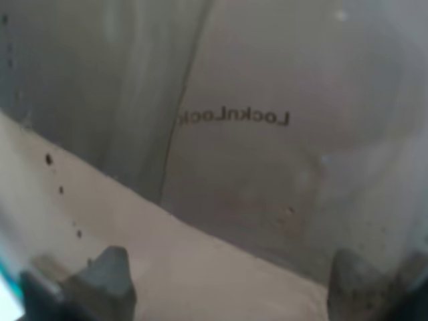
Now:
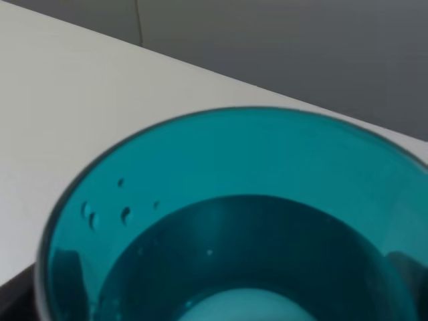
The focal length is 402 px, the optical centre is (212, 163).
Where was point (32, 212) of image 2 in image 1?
out of view
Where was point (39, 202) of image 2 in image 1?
out of view
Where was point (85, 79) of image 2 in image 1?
out of view
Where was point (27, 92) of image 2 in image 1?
out of view
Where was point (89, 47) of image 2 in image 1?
out of view
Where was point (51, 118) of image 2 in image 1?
out of view
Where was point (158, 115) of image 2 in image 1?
out of view
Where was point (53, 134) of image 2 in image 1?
out of view
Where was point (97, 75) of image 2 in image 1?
out of view
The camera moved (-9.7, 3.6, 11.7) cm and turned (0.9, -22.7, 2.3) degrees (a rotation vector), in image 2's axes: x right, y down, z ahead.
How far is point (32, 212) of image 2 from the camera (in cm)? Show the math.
Same point in image 1: out of view, so can't triangulate
Depth by eye: about 19.6 cm
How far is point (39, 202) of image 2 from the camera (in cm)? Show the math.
Same point in image 1: out of view, so can't triangulate
Depth by eye: about 20.1 cm
